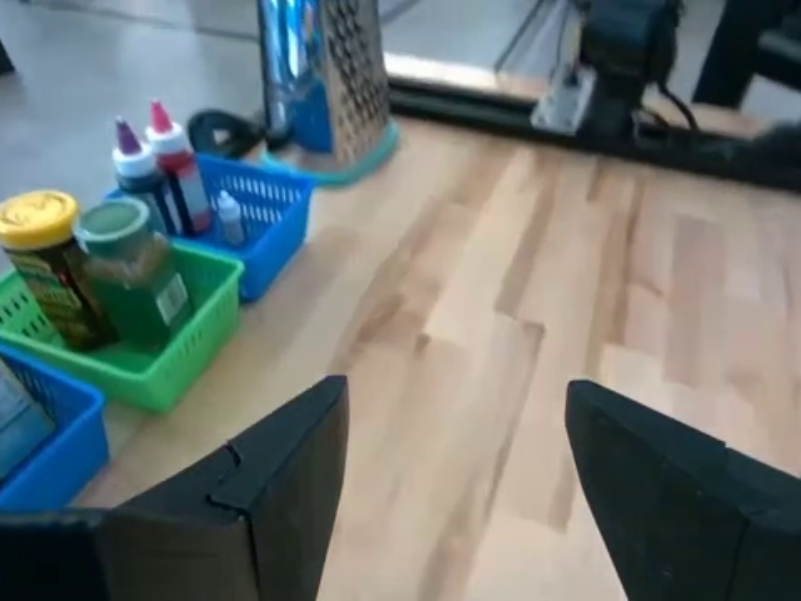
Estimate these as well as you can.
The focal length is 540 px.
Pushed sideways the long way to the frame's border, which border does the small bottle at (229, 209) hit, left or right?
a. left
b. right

b

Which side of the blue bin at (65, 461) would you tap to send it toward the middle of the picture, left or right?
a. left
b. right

a

